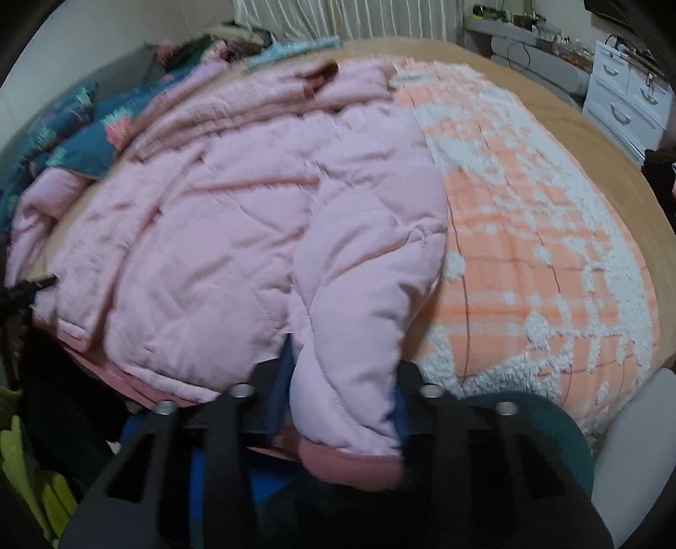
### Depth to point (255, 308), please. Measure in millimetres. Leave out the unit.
132

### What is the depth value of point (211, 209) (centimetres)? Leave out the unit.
19

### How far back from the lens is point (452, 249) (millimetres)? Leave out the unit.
168

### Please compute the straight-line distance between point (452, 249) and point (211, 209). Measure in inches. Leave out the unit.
7

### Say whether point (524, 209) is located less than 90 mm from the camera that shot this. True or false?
false

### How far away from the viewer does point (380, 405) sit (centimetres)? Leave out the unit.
8

